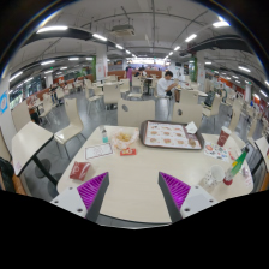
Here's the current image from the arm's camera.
Of the spot at pixel 174,156 and the spot at pixel 130,51, nearest the camera position is the spot at pixel 174,156.
Between the red cup at 224,137 and the spot at pixel 165,213, the one lying at greater depth is the red cup at 224,137.
Seen from the camera, the tabletop at 132,168 lies at a depth of 18.3 in.
Relative to the camera, the spot at pixel 192,68 sits at a depth of 194.6 in.
The spot at pixel 76,145 has a depth from the camera of 64.7 in.
When the spot at pixel 143,78 and the spot at pixel 113,131 are compared by camera distance, the farther is the spot at pixel 143,78.
Taking depth into account, the spot at pixel 174,156 and the tabletop at 132,168 are 9.0 in apart.
